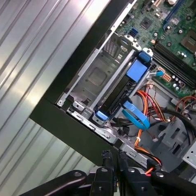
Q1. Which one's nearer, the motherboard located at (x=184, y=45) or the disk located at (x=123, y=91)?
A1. The disk is closest.

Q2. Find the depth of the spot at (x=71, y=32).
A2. Its depth is about 38.9cm.

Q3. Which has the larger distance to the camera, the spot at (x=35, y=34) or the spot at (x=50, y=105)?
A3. The spot at (x=35, y=34), by depth.

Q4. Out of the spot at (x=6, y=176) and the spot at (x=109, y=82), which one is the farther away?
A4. Farther: the spot at (x=6, y=176)

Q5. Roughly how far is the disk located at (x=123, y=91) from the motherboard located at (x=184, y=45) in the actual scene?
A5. approx 23.3cm

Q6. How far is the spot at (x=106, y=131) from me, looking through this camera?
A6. Looks like 22.9cm.

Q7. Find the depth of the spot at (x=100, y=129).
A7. That's 22.9cm.

